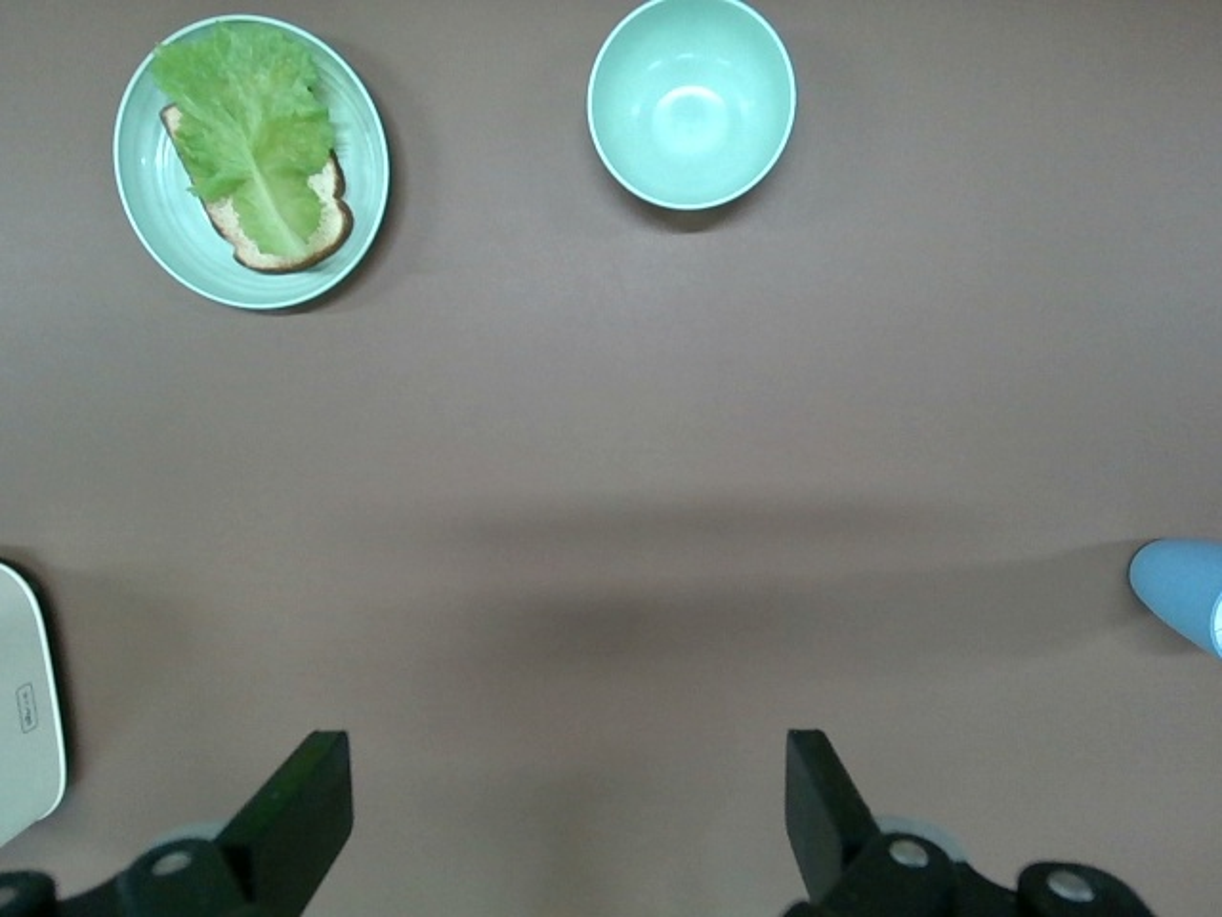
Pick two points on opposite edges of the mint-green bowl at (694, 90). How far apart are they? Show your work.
Real size ≈ 13.6 cm
Edges: (589, 105), (795, 105)
Size in the image = 795 − 589 = 206 px
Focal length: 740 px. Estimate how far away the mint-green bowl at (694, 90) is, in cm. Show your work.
Depth = focal length × real size / size in the image = 740 × 13.6 / 206 = 48.9 cm
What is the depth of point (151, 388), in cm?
57.9
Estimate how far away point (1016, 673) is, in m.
0.587
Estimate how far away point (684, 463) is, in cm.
57.1
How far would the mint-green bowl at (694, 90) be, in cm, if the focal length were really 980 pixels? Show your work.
Depth = focal length × real size / size in the image = 980 × 13.6 / 206 = 64.7 cm
